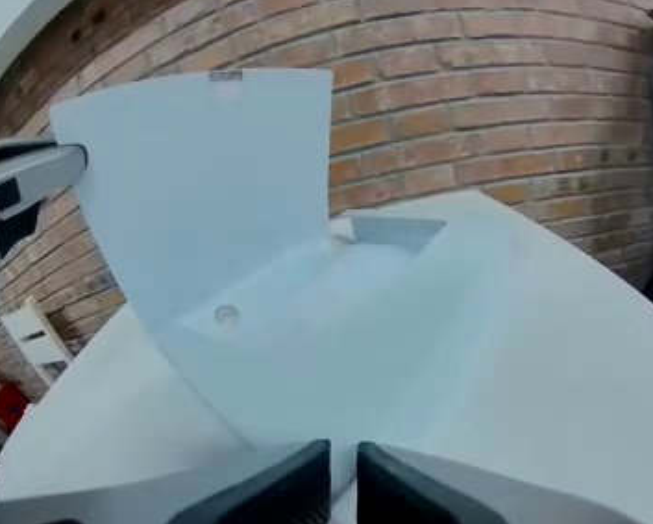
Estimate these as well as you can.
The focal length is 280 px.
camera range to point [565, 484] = 8.6 cm
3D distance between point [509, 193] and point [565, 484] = 61.3 cm
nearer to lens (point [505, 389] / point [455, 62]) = point [505, 389]
